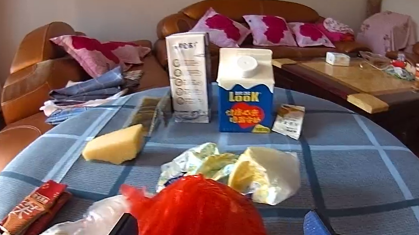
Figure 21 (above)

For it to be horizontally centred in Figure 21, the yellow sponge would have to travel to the right.
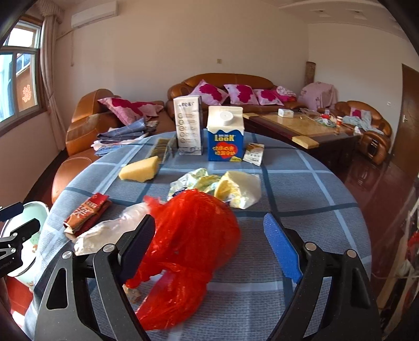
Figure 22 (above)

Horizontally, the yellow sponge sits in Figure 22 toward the left.
